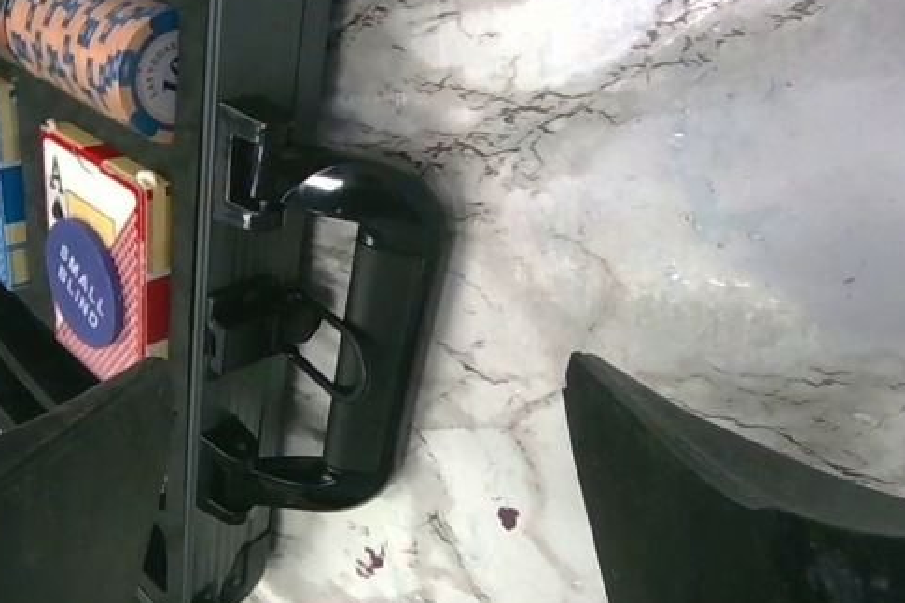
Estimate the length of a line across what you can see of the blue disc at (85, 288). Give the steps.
Real size ≈ 4.7 cm
Opposite edges: (66, 219), (102, 346)
Size in pixels = √((102 − 66)² + (346 − 219)²) = 132 px
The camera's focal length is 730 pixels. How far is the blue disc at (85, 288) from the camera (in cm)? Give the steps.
Depth = focal length × real size / size in pixels = 730 × 4.7 / 132 = 26.0 cm
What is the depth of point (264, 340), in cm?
24.8
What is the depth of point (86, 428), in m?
0.105
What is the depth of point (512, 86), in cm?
20.1
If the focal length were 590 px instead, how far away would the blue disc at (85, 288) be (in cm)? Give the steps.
Depth = focal length × real size / size in pixels = 590 × 4.7 / 132 = 21.0 cm
